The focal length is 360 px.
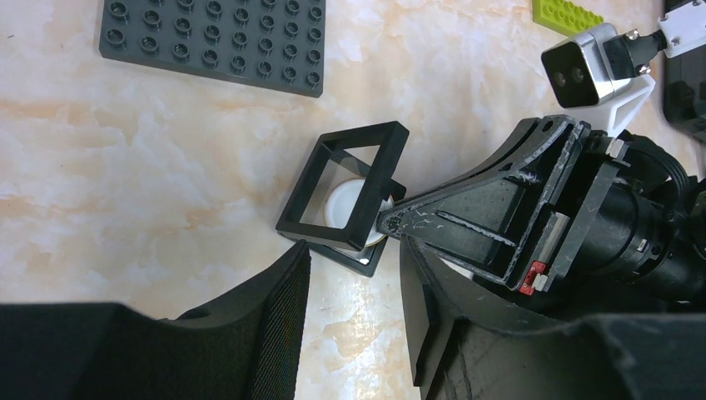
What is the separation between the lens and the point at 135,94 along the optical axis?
0.671ft

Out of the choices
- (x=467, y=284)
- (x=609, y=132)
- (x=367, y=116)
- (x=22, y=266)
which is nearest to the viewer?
(x=467, y=284)

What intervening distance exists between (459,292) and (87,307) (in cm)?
7.7

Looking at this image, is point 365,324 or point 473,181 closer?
point 473,181

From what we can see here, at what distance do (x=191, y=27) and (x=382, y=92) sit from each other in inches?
5.30

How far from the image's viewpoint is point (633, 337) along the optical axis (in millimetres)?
33

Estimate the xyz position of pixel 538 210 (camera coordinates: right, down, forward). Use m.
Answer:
(0.099, 0.006, 0.198)

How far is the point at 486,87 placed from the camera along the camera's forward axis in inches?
12.65

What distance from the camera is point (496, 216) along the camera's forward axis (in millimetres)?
212

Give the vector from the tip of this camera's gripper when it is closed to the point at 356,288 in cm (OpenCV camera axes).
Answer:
(-0.1, 4.1, 9.7)

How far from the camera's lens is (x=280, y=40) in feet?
0.78

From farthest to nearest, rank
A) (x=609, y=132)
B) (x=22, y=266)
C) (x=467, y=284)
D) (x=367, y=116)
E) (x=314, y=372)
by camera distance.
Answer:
(x=367, y=116)
(x=314, y=372)
(x=609, y=132)
(x=22, y=266)
(x=467, y=284)

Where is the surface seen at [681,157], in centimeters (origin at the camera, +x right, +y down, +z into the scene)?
(40.5, -5.3, 44.7)

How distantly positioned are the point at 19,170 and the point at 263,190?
121 millimetres

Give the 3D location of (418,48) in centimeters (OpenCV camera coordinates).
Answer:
(4.9, -12.4, 29.5)

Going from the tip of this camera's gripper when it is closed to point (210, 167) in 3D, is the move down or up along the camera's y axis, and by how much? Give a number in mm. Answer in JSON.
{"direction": "up", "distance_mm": 39}

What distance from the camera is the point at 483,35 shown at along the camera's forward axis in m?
0.33

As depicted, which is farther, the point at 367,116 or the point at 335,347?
the point at 367,116

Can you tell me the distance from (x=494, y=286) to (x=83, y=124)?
0.29 meters

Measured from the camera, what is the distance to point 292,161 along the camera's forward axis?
23.8cm

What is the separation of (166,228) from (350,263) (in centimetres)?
11.1

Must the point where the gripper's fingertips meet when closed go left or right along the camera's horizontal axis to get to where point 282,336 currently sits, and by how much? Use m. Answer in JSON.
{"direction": "left", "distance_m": 0.018}

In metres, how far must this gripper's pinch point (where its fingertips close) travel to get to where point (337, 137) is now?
0.09

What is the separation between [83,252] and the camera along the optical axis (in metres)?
0.18

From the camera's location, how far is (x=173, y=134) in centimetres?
21.0

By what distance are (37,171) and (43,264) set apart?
48mm
